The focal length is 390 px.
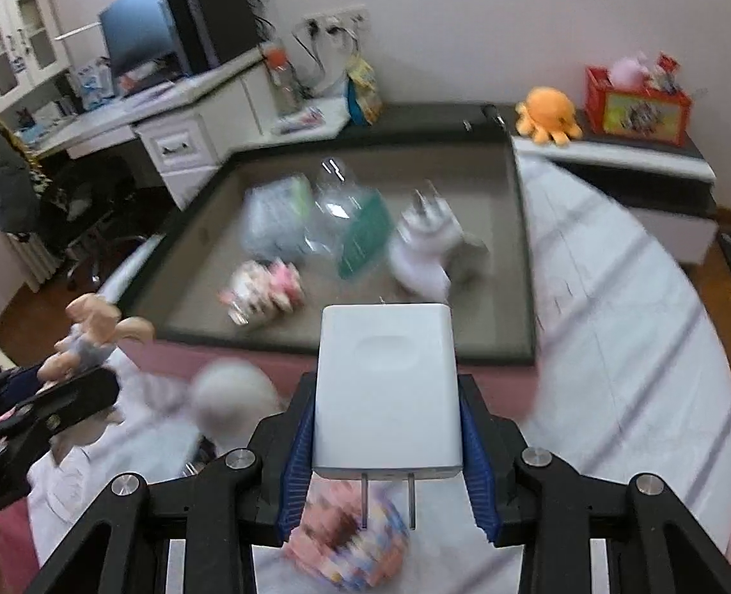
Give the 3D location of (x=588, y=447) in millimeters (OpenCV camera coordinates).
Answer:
(115, 79, 171)

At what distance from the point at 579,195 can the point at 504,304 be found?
15.0 centimetres

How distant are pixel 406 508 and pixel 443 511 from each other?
0.061ft

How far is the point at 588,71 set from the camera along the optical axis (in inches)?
36.85

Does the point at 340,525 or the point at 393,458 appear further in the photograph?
the point at 340,525

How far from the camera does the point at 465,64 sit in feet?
3.731

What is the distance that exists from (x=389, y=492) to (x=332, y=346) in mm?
113

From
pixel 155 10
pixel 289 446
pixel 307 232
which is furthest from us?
pixel 155 10

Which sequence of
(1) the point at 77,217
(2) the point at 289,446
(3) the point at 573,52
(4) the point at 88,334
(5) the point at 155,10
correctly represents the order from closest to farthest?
(2) the point at 289,446 < (4) the point at 88,334 < (3) the point at 573,52 < (5) the point at 155,10 < (1) the point at 77,217

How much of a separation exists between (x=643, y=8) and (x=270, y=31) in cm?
132.6

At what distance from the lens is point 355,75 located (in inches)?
44.35

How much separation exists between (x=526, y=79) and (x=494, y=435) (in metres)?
1.364

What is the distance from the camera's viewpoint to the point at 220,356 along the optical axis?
212mm

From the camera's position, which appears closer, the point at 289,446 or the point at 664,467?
the point at 289,446

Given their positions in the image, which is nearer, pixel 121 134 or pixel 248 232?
pixel 248 232

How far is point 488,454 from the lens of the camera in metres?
0.081

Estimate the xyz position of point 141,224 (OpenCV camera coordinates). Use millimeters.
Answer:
(-1244, -393, 1909)

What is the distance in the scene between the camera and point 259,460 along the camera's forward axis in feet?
0.264

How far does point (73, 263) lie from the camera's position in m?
1.888

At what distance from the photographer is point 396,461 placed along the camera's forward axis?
93 millimetres

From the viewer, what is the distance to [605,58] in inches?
36.75

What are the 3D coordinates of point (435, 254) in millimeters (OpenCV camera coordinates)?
(41, -25, 232)

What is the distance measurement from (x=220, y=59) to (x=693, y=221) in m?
1.559
